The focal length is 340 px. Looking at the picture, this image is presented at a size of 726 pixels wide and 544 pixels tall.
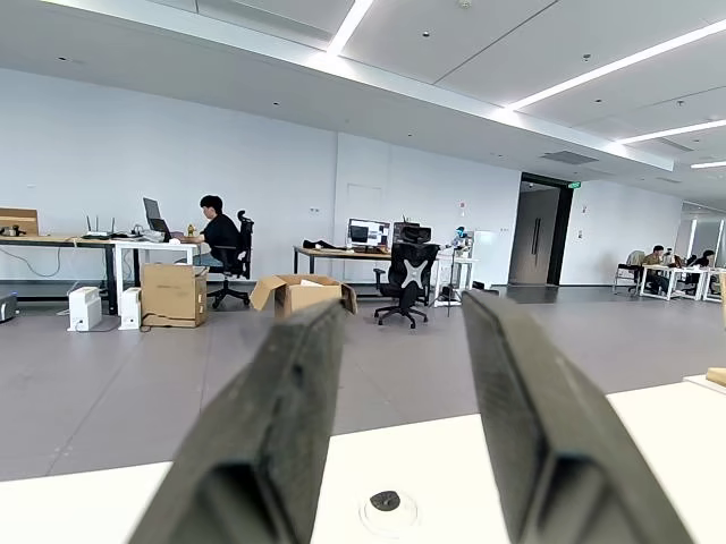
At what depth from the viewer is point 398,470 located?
37.3 centimetres

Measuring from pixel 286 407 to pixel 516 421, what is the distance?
0.040 metres

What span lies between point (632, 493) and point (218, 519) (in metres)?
0.056

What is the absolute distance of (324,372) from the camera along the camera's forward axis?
0.251 feet

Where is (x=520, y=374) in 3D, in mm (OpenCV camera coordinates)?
(25, 15, 61)

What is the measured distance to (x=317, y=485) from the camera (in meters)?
0.071

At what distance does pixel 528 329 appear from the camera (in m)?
0.069

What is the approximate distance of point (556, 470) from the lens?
0.051 metres

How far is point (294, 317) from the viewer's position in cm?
7.6

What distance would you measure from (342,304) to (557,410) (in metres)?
0.062

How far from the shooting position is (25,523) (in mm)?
271

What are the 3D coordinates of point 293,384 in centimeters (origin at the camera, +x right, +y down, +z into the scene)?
(-1.5, 1.8, 6.3)

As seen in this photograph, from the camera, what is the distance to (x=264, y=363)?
0.065m

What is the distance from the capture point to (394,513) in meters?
0.319

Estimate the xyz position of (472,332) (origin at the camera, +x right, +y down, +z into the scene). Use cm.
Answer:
(2.3, 1.0, 8.3)
